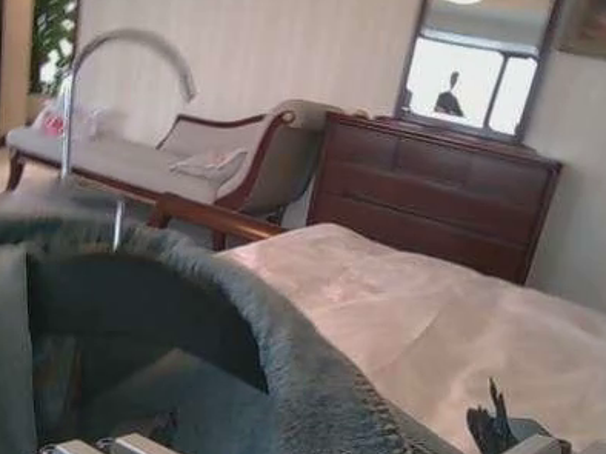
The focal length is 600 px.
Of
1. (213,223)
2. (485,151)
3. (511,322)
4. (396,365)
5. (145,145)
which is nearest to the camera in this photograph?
(396,365)

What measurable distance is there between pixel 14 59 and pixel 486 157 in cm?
360.7

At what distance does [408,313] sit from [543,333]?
0.954 ft

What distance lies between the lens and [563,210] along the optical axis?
3069mm

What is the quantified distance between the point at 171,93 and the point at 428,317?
315.4cm

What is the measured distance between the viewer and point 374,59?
3.346m

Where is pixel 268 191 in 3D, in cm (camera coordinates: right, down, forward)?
(-18.0, -17.7, 313.5)

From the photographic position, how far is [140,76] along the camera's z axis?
390.1 centimetres

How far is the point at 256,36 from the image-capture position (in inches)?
141.15

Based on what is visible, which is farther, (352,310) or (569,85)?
(569,85)

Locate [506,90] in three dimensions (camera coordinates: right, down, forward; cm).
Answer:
(102.4, -68.3, 309.0)

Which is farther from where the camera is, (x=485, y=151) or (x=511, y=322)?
(x=485, y=151)

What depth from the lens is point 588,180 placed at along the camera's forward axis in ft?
9.888

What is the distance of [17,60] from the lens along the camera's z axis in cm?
457.9

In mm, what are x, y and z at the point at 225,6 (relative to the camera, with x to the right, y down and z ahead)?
(-458, -1286, 3635)

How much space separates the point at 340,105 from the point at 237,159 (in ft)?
2.456

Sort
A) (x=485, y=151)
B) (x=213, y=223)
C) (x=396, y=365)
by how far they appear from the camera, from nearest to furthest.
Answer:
(x=396, y=365) → (x=213, y=223) → (x=485, y=151)

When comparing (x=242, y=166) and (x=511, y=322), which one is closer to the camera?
(x=511, y=322)

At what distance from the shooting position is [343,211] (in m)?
3.067

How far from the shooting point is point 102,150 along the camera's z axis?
3368 mm

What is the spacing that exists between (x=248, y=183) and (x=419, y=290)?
6.157 ft

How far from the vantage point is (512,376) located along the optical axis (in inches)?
34.86

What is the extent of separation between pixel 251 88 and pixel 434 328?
2875 millimetres
